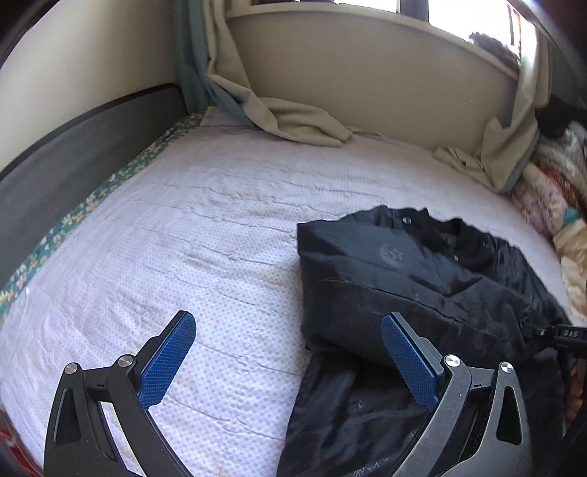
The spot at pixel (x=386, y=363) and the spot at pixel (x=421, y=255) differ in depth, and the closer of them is the spot at pixel (x=386, y=363).
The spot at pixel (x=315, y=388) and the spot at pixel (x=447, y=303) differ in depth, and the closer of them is the spot at pixel (x=315, y=388).
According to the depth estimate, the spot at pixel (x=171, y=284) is 28.6 centimetres from the camera.
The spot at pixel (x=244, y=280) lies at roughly 30.3 centimetres from the camera.
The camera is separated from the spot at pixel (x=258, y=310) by 26.9 centimetres.
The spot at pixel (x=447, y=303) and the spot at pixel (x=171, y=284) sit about 35.2 centimetres from each other.
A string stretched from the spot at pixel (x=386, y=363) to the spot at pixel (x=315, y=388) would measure 7.0 centimetres.
